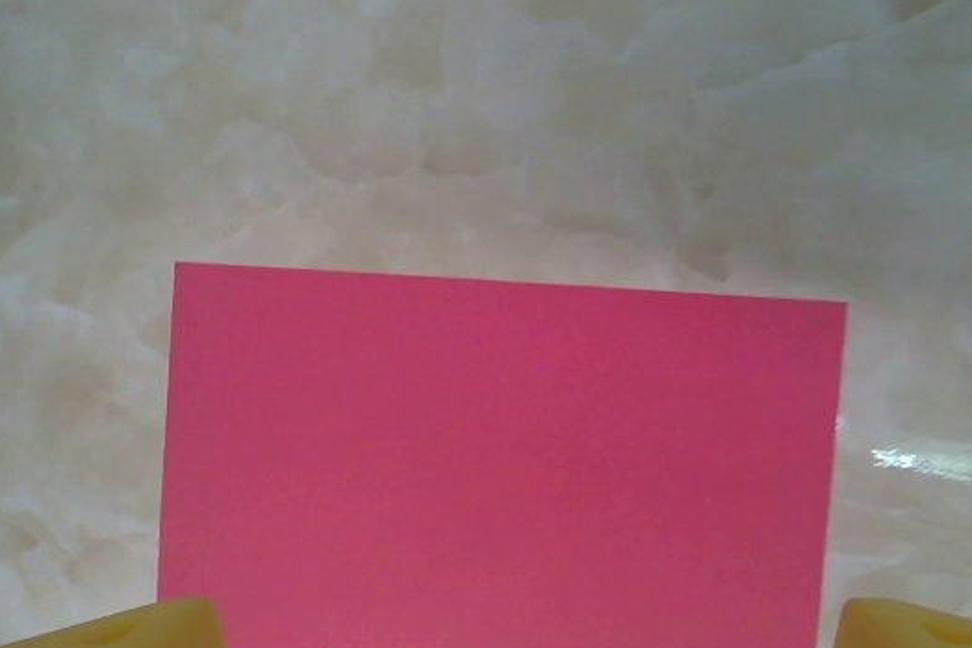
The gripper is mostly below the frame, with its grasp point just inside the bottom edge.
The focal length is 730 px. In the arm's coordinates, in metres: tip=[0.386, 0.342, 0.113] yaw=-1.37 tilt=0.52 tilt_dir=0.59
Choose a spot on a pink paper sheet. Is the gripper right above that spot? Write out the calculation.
Pink paper sheet: at (501, 526)
Going straight down, the gripper lands at: (607, 503)
Offset right in the picture ≈ -0.028 m
Offset up in the picture ≈ -0.008 m
Picture right, in the arm's axes = (cos(yaw), sin(yaw)) = (cos(-1.37), sin(-1.37)) = (0.199, -0.980)
Picture up, in the arm's axes = (-sin(yaw), cos(yaw)) = (0.980, 0.199)
Move = offset right × picture right + offset up × picture up = -0.028 × (0.199, -0.980) + (-0.008) × (0.980, 0.199) = (-0.013, 0.026) m
Goal = tip + move = (0.386, 0.342) + (-0.013, 0.026) = (0.373, 0.368) m
Length of the move = √((-0.013)² + 0.026²) = 0.029 m
Lined up (within 0.02 m)? 0.029 ≥ 0.02, so no
